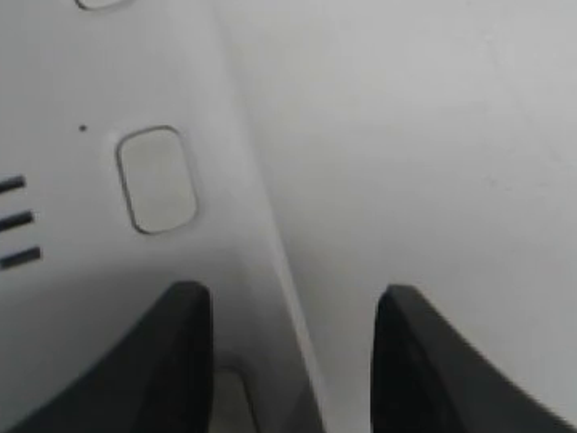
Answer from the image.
How far does the spot at pixel 332,331 lie from the point of view of this shot? Measure in centimeters.
14.4
Camera-to-spot at pixel 500,295 range? Measure in centimeters.
14.4
Camera distance of the switch near 236,430? Measure in centimeters.
12.3
Range to the spot at pixel 380,361? Measure in centimeters.
11.3
I want the depth gap: how far behind the spot at pixel 441,393 is the spot at pixel 189,77? Measure in centimeters.
4.1
Report the point-to-point distance between the switch near 236,430 and the spot at pixel 441,393. Measure in centimeters.
4.6
Find the real distance, not the image one, between the spot at pixel 189,77 and the spot at pixel 380,361. Measure in centimeters.
5.4
